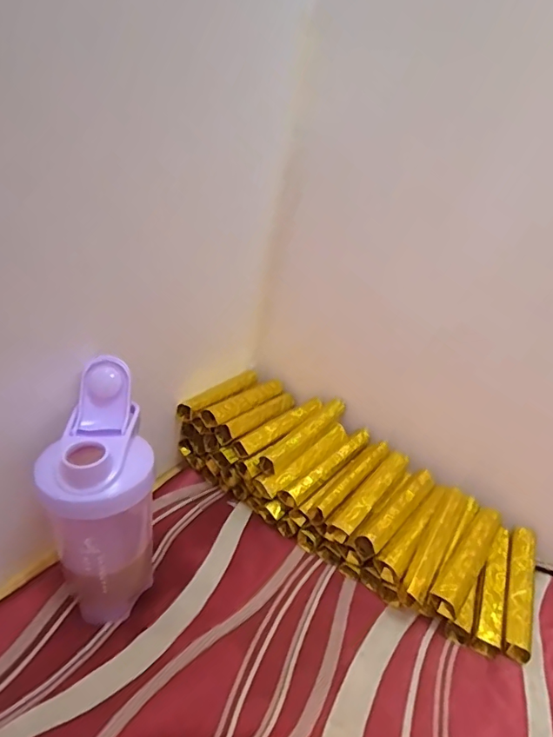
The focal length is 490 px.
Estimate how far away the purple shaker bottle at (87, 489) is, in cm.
40.7
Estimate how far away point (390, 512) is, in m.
0.49
